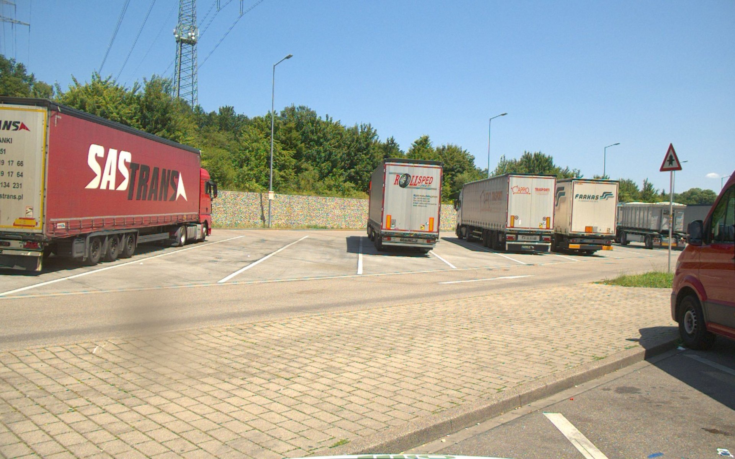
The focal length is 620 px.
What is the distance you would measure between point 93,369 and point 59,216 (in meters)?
11.0

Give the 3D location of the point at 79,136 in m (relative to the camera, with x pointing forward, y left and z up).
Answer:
(16.01, 7.63, 2.21)

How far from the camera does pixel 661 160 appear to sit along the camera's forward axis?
56.6ft

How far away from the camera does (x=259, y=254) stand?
79.5ft

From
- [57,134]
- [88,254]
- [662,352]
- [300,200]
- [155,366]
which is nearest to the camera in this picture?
[155,366]

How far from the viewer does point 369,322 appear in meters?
8.58

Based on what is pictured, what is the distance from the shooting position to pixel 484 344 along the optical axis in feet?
24.2

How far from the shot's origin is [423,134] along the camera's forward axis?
231ft

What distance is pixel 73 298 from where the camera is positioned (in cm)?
1194

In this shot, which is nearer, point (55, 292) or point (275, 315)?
point (275, 315)

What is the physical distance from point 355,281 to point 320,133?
139 feet

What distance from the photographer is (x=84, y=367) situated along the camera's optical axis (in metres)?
5.76

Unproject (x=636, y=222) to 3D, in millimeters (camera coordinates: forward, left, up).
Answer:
(48835, -20797, 246)

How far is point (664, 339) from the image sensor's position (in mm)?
8074

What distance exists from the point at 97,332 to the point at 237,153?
45605mm

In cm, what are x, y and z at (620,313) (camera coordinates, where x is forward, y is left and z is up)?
(1029, -412, -139)

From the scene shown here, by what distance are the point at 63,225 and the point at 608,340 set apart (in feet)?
43.6

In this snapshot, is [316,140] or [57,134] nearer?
[57,134]

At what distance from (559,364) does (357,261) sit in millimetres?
16563

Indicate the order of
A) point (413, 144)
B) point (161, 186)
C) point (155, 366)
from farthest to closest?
point (413, 144)
point (161, 186)
point (155, 366)

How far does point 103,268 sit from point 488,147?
186ft

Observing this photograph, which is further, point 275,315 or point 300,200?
point 300,200

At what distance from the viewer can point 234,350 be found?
6.62m
